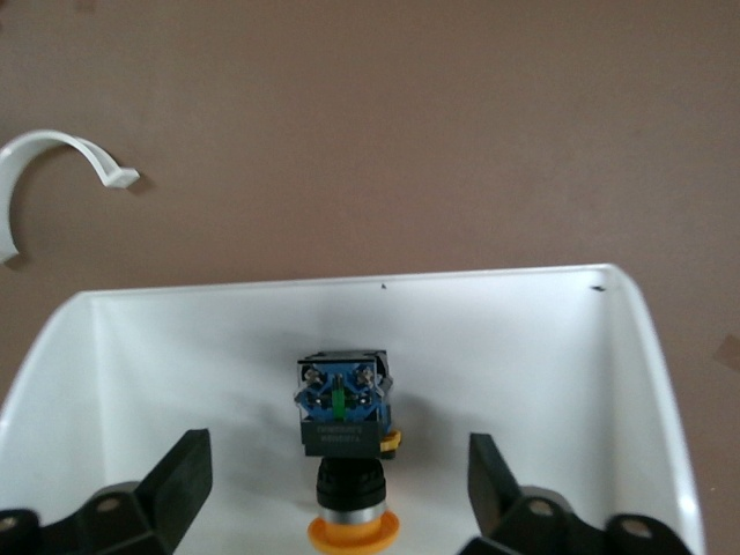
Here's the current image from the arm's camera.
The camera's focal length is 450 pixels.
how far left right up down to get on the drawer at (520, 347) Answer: 0.077 m right, then 0.025 m up
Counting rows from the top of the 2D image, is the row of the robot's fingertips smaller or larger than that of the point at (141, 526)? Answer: smaller
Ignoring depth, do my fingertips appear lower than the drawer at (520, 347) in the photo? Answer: yes
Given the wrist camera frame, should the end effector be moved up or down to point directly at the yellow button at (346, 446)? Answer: down
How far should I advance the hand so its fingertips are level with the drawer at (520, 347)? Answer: about 0.038 m
